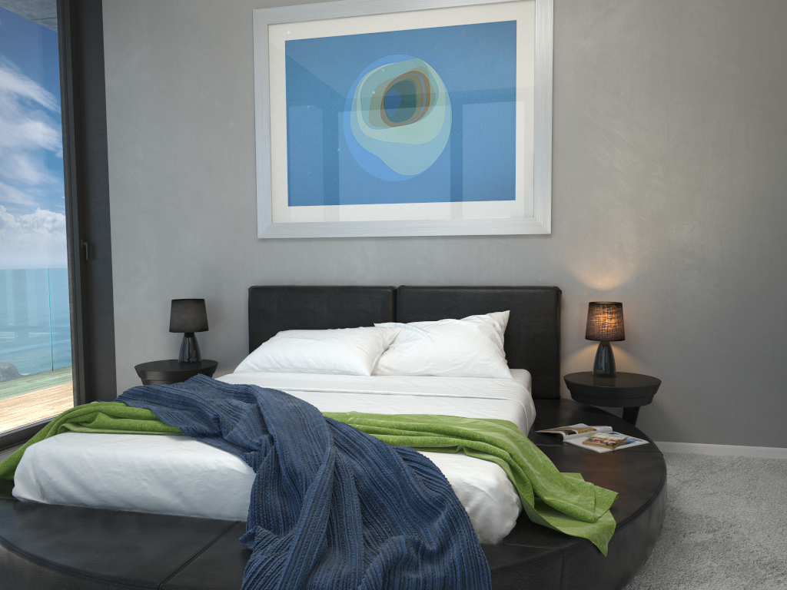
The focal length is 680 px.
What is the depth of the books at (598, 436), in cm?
304.3
